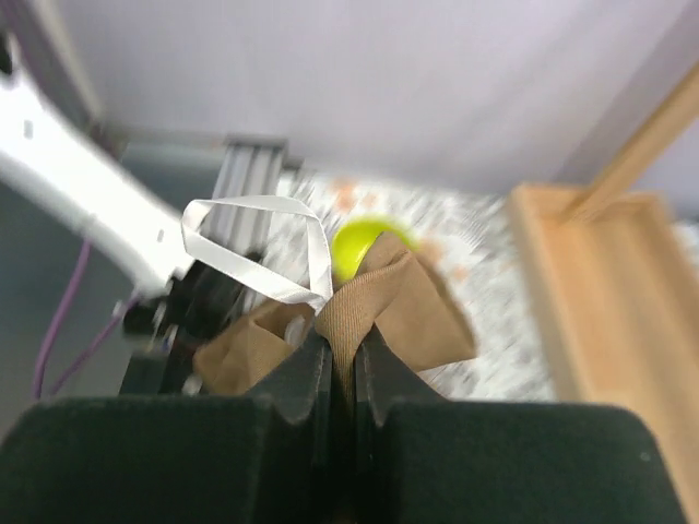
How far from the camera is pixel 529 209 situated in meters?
0.618

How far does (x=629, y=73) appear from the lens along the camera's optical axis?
1.796 feet

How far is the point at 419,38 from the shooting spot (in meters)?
0.532

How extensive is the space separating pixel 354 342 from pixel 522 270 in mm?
560

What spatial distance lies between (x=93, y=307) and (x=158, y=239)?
21.3cm

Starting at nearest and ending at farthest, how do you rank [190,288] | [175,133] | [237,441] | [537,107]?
[237,441] → [190,288] → [537,107] → [175,133]

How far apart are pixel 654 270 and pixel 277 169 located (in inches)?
23.46

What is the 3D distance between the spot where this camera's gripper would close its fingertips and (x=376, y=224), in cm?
42.3

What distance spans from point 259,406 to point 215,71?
2.119 feet

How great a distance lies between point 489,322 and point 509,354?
0.047 m

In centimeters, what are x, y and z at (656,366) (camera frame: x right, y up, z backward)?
(40.2, -13.0, -55.6)

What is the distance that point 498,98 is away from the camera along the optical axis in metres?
0.593

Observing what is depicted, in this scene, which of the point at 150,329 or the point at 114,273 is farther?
the point at 114,273

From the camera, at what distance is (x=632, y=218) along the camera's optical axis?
0.688m

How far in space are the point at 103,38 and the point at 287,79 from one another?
24.4cm

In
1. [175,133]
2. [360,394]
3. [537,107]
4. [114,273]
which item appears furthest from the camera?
[175,133]

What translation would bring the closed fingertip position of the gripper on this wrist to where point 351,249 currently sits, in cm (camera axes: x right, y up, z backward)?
(0.3, 4.2, -41.8)

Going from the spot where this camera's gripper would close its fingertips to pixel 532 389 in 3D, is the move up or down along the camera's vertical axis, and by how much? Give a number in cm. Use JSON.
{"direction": "down", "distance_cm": 13.1}

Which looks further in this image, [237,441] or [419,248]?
[419,248]

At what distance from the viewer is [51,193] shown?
0.331 metres

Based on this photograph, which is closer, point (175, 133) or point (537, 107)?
point (537, 107)

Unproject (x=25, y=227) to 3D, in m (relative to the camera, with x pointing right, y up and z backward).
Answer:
(-0.428, 0.052, -0.560)

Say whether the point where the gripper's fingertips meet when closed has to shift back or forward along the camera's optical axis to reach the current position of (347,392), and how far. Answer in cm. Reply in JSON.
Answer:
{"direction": "back", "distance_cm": 5.6}

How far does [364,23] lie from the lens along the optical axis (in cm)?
52.2

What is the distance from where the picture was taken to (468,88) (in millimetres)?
585

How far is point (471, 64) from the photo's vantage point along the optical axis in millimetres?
555

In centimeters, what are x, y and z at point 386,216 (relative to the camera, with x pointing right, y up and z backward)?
(5.4, 7.5, -64.7)
